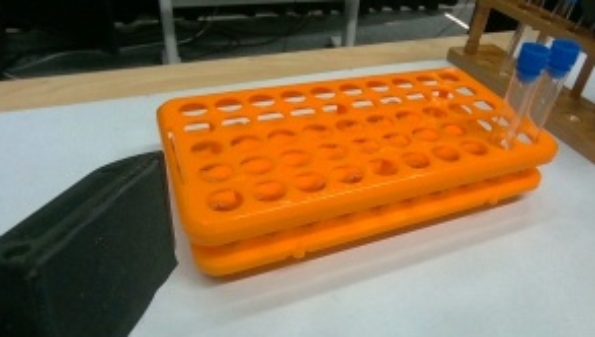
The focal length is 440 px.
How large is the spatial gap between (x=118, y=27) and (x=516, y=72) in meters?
2.14

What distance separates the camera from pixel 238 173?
24.2 centimetres

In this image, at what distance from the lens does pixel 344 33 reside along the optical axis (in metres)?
1.92

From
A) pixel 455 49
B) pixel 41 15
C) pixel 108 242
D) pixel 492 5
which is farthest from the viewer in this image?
pixel 41 15

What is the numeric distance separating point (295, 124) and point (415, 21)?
7.887 feet

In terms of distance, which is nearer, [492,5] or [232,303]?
[232,303]

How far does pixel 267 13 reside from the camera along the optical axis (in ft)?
7.44

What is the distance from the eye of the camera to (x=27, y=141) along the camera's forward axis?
0.34m

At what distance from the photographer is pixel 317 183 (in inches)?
9.54

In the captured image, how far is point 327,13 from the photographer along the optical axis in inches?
93.01

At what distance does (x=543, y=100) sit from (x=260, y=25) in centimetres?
208.0

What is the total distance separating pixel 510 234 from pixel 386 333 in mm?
118

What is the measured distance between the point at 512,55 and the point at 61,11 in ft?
5.38

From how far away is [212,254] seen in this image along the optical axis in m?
0.23

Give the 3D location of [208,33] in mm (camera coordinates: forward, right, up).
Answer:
(2067, -406, 624)

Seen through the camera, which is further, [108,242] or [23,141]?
[23,141]

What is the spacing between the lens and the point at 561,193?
313 mm

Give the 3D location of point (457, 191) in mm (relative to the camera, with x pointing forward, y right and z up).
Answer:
(272, 102, -15)

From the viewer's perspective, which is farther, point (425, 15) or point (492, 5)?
point (425, 15)

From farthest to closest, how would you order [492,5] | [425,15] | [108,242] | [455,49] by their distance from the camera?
[425,15] > [455,49] > [492,5] > [108,242]

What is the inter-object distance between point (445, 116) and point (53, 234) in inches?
11.01

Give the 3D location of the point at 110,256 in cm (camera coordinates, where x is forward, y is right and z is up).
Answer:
(7.5, -3.0, -1.4)

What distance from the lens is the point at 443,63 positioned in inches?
19.22
